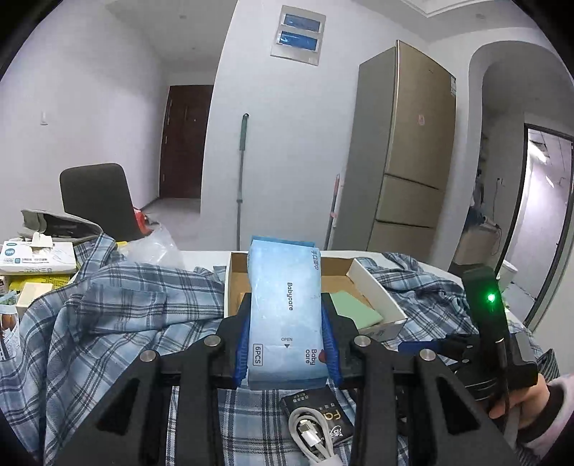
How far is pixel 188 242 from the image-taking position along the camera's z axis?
2213 mm

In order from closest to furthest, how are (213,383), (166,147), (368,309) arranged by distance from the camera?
1. (213,383)
2. (368,309)
3. (166,147)

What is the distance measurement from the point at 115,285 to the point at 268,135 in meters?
1.281

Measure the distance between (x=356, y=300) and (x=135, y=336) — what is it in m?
0.327

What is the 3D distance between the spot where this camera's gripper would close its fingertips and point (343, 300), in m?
0.240

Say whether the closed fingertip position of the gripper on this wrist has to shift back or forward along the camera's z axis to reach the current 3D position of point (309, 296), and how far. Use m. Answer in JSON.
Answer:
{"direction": "back", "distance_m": 0.020}

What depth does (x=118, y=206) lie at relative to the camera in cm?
68.2

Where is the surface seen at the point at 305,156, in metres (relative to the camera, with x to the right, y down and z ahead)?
(0.124, -0.552, 1.356)

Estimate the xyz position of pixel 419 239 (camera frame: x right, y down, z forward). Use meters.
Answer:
(0.819, -0.016, 1.186)

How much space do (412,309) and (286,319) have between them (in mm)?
337

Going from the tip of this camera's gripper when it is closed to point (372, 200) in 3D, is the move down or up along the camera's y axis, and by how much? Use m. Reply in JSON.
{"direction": "up", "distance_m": 0.256}

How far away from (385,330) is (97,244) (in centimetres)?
49.6

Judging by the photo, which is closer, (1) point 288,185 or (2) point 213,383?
(2) point 213,383

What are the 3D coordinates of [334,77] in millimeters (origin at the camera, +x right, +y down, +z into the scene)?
(322, -1116, 1168)

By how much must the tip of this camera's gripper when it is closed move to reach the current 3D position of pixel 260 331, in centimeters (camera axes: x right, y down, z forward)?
(-1.1, 0.6, -3.7)

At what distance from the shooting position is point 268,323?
97 millimetres

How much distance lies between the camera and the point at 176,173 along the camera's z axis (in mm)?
3471

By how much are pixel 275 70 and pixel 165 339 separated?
4.906 ft

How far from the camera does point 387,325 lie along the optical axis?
249 millimetres

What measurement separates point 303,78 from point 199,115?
9.291ft

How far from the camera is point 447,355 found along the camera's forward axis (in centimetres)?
16.4

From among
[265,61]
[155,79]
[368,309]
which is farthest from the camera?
[155,79]

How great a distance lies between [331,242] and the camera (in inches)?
63.81

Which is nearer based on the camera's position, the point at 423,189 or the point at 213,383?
the point at 213,383

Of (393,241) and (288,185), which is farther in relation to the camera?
(288,185)

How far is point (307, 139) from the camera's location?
1314 mm

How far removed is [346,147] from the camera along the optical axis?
1.379 m
